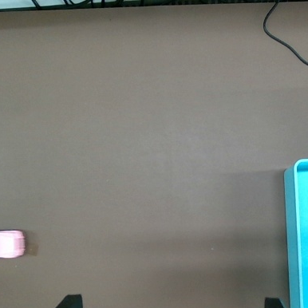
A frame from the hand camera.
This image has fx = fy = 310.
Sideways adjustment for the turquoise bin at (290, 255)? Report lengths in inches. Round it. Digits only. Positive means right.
7
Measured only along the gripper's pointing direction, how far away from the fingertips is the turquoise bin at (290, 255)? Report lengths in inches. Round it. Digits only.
15
